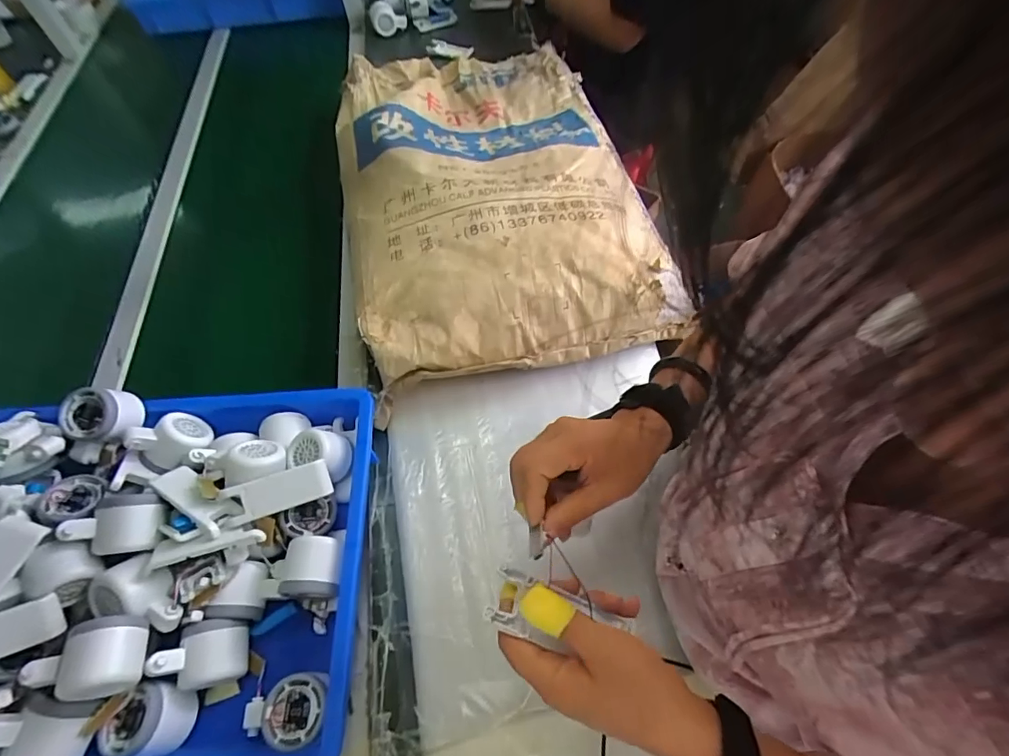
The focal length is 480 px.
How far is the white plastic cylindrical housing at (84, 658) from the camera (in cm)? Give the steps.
Edges: (19, 672), (146, 653)
Physical size: about 11.5 cm
Size in the image = sqrt((146 - 19)^2 + (672 - 653)^2) = 128 px
Depth = focal length * physical size / size in the image = 480 * 11.5 / 128 = 43.1 cm
